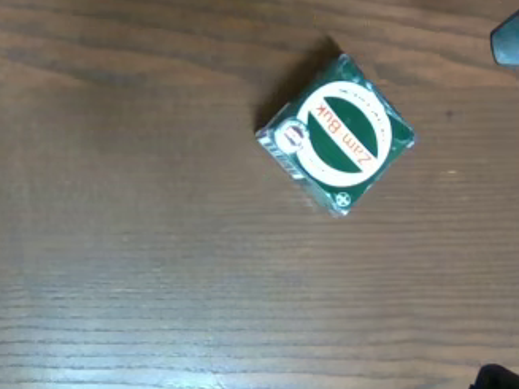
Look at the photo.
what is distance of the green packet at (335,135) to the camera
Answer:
I'd say 10.9 in.
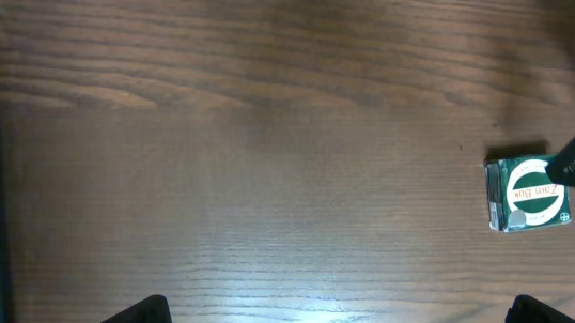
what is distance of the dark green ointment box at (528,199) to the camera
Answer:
I'd say 11.5 in.
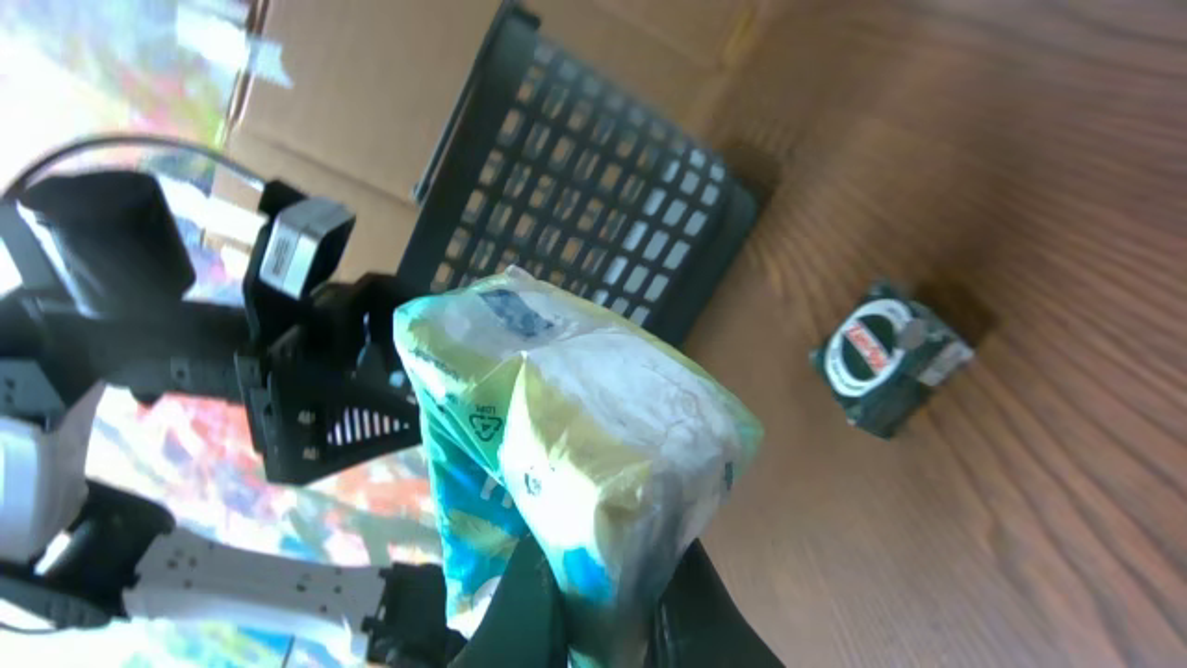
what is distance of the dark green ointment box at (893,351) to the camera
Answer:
I'd say 11.6 in.
